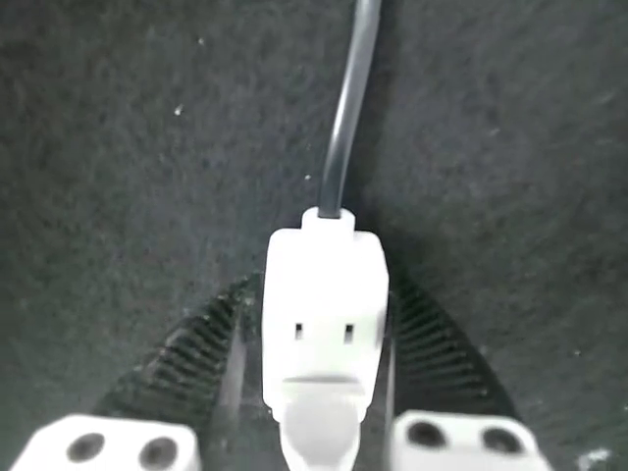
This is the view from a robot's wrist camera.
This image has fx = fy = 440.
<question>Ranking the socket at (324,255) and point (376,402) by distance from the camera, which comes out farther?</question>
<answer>Point (376,402) is the farther one.</answer>
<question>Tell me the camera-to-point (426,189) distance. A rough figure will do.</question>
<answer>Approximately 109 mm.</answer>
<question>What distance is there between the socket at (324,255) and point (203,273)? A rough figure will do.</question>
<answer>Roughly 41 mm.</answer>
